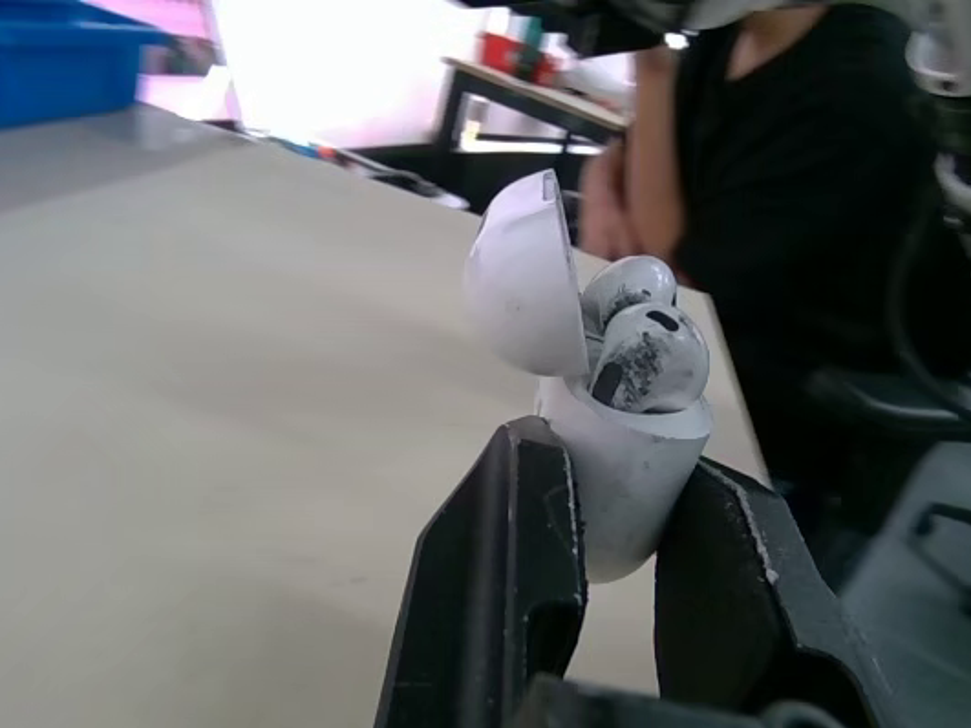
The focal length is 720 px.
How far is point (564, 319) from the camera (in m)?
0.074
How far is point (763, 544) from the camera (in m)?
0.071
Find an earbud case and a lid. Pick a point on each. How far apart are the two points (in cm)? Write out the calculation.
Earbud case: at (631, 461), depth ≈ 7.8 cm
Lid: at (522, 291), depth ≈ 7.3 cm
Gap in the image plane ≈ 2.1 cm
Depth gap = 7.8 − 7.3 = 0.5 cm
Distance = √(gap in the image plane² + depth gap²) = √(2.1² + 0.5²) = 2.2 cm
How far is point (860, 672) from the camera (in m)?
0.060
